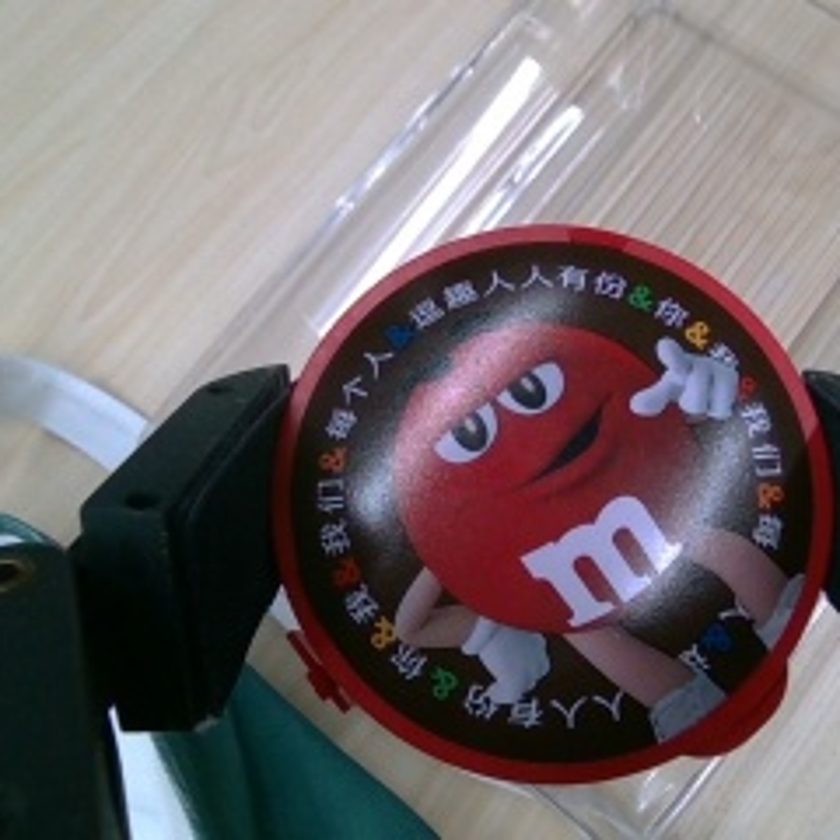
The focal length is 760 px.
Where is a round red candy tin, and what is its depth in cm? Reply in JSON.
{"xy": [551, 523], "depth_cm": 7.8}
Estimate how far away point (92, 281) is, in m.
0.287
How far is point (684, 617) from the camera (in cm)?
7.7
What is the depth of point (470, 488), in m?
0.079
